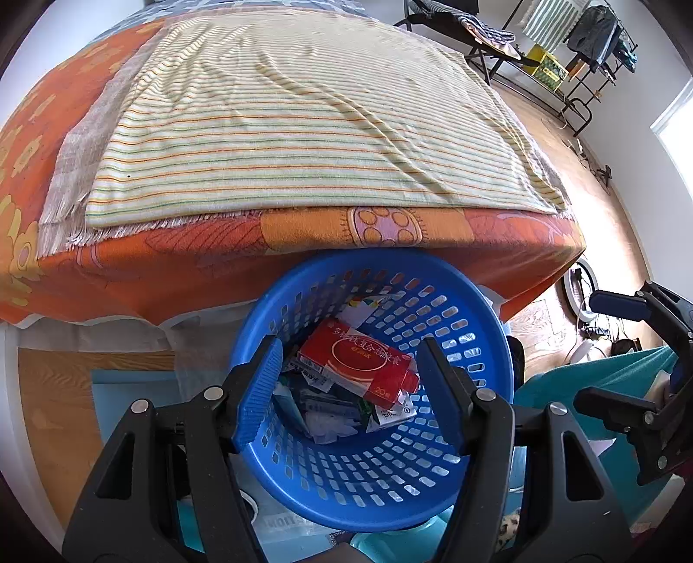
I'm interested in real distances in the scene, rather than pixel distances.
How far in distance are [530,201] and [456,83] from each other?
24.2 centimetres

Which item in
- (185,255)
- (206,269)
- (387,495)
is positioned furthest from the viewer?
(387,495)

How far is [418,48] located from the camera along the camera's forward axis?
35.4cm

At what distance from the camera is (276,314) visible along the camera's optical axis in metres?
0.214

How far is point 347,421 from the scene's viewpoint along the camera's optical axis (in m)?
0.362

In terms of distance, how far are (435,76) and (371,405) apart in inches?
19.13

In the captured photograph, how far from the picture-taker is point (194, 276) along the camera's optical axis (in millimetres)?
175

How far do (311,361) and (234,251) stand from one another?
214 millimetres

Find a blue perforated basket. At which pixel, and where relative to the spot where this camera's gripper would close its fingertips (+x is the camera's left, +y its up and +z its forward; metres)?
(471, 312), offset (-0.127, -0.005, 0.119)

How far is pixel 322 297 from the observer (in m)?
0.291

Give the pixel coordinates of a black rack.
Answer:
[578,102]

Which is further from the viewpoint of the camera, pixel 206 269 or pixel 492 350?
pixel 492 350

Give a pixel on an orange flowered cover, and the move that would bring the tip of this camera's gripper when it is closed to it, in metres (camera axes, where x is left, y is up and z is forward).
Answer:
(129, 269), offset (0.145, 0.038, 0.004)

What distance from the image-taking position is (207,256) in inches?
5.82

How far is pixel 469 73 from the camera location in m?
0.386

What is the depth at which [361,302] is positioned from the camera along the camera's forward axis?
0.329 m

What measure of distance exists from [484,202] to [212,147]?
0.747ft

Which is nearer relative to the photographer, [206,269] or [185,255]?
[185,255]

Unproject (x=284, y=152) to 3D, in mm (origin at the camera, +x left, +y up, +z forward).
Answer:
(45, 86, 171)

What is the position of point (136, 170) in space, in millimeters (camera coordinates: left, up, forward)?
(150, 73, 135)

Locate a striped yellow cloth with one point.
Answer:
(302, 121)

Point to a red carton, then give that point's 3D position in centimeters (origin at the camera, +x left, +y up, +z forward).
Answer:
[359,364], at (-1.5, -11.5, 32.7)
